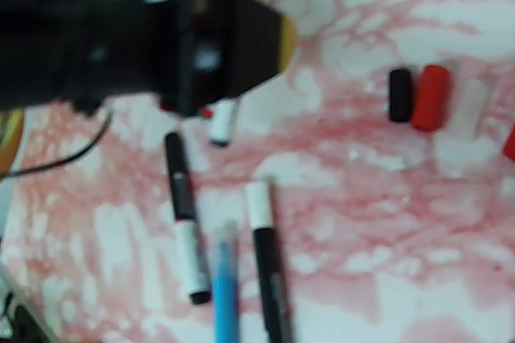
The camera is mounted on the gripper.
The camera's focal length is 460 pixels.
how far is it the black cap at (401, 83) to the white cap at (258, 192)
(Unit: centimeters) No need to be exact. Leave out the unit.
12

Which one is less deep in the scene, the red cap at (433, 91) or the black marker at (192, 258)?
red cap

